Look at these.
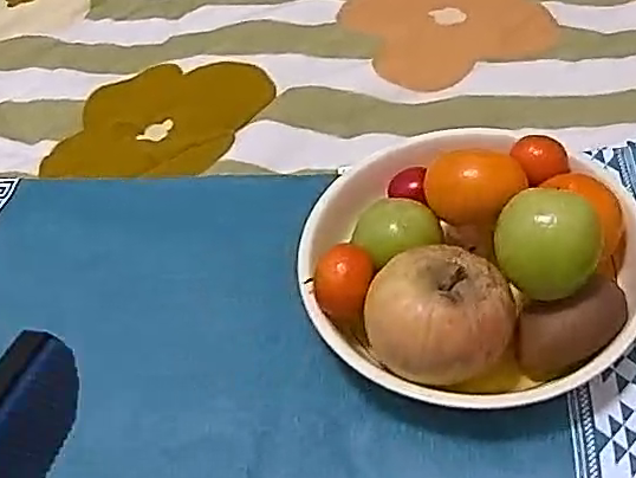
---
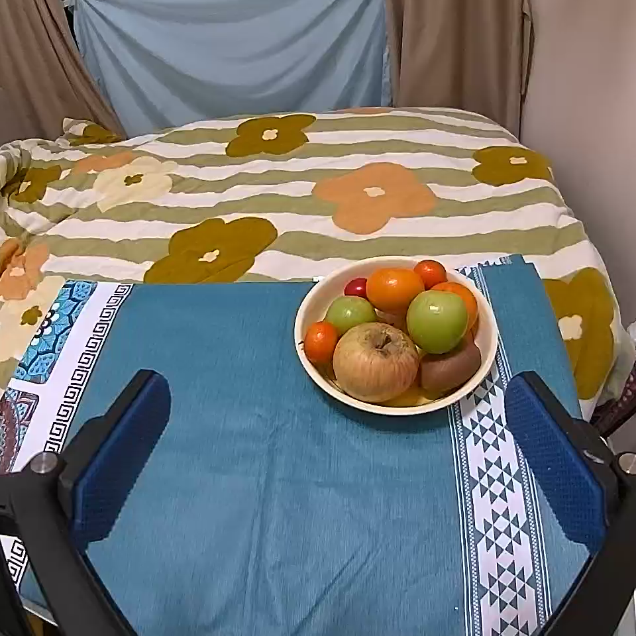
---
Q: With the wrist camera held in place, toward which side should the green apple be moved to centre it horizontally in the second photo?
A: Left
